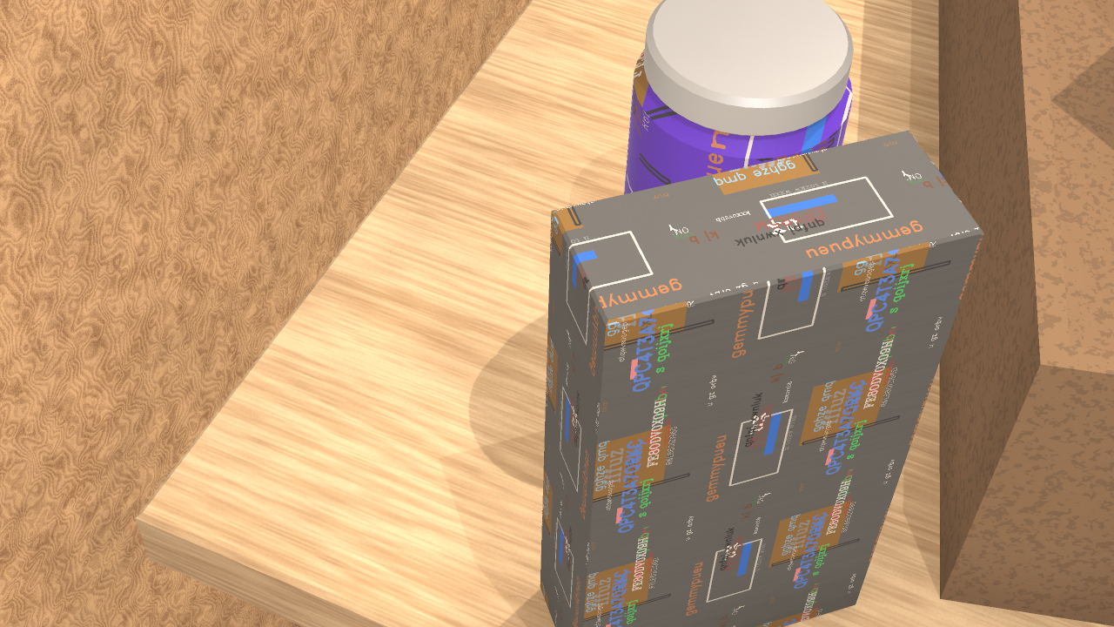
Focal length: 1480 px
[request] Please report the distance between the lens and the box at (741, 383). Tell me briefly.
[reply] That's 359 mm.
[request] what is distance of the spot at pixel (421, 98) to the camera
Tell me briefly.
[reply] About 981 mm.
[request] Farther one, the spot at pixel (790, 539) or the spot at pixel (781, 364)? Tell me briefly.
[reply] The more distant is the spot at pixel (790, 539).
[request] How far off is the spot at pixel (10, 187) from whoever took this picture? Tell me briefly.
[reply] It's 611 mm away.
